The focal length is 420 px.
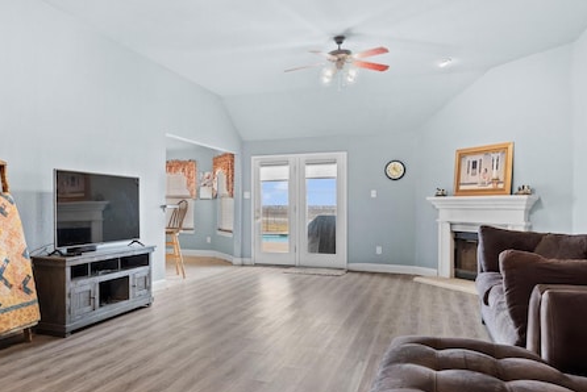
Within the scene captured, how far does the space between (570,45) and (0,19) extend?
5604 millimetres

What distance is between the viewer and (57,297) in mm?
3227

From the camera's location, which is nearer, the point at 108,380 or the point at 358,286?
the point at 108,380

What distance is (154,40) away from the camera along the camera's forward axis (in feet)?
14.3

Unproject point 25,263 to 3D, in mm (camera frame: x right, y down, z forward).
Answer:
(-2065, 522, 3015)

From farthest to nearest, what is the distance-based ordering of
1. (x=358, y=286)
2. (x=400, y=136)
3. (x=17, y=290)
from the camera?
1. (x=400, y=136)
2. (x=358, y=286)
3. (x=17, y=290)

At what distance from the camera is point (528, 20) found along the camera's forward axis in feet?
13.9

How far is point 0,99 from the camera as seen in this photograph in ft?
10.2

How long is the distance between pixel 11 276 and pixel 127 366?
1128mm

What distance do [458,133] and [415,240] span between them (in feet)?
5.79

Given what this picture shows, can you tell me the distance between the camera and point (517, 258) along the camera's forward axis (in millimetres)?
1996

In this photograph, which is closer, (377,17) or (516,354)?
(516,354)

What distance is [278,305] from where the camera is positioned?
14.7ft

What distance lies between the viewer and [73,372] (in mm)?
2494

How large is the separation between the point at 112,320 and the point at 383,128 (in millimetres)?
5038

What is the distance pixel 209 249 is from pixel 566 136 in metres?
6.28

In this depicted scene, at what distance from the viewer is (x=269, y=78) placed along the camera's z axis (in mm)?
5818

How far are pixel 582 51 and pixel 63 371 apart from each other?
218 inches

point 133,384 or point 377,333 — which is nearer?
point 133,384

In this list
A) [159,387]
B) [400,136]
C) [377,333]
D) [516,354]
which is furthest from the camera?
[400,136]

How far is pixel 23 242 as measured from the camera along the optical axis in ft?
9.96

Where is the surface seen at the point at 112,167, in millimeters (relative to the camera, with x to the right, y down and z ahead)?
(-1967, -305, 4362)

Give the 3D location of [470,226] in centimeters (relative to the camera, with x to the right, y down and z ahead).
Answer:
(241, 44, 602)
